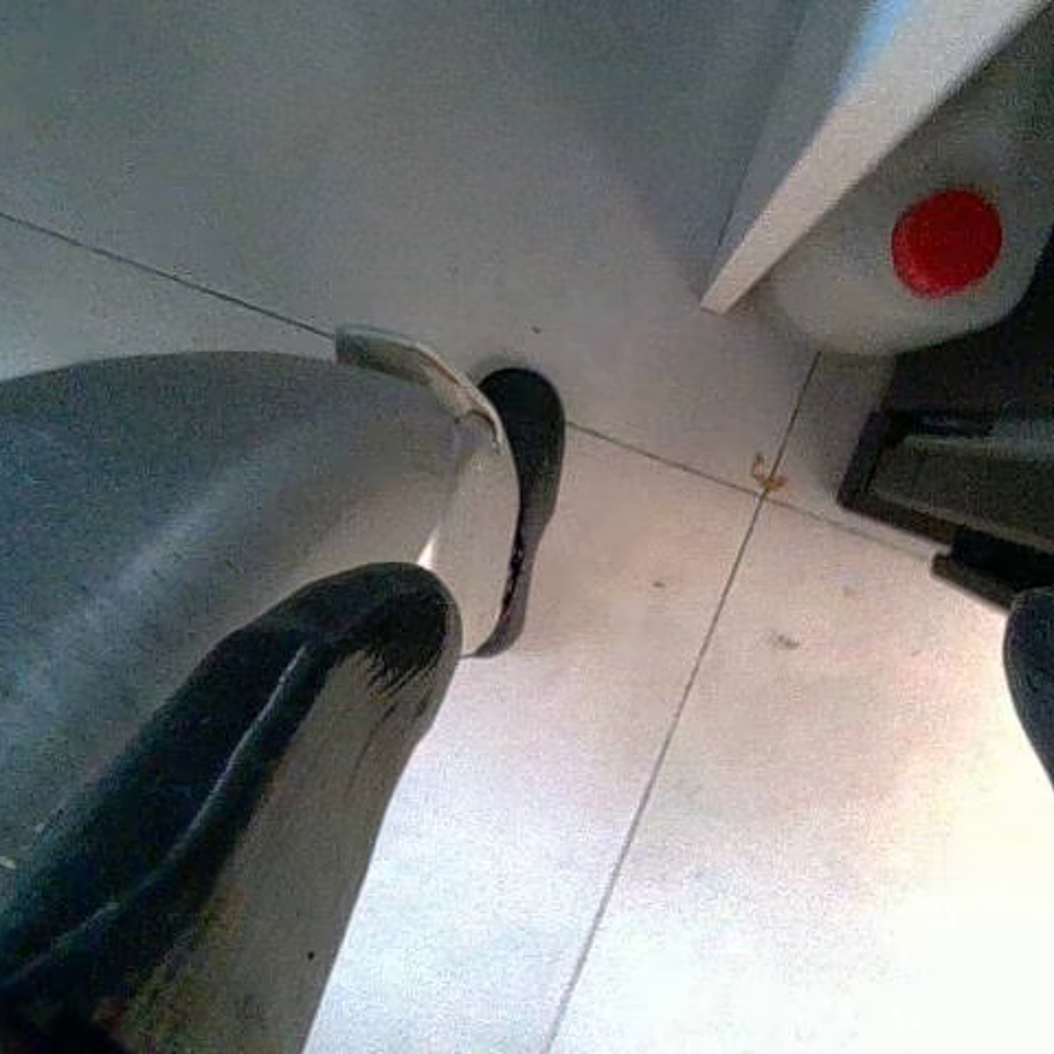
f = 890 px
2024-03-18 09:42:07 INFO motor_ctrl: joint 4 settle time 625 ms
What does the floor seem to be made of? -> Smooth, pale tiles
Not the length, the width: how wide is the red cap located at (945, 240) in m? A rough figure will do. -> 0.05 meters
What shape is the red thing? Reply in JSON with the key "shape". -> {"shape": "round"}
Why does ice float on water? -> Ice floats because it is less dense than liquid water.
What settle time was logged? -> 625 ms
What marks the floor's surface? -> Thin dark lines cross the pale floor, with a few small smudges and specks.
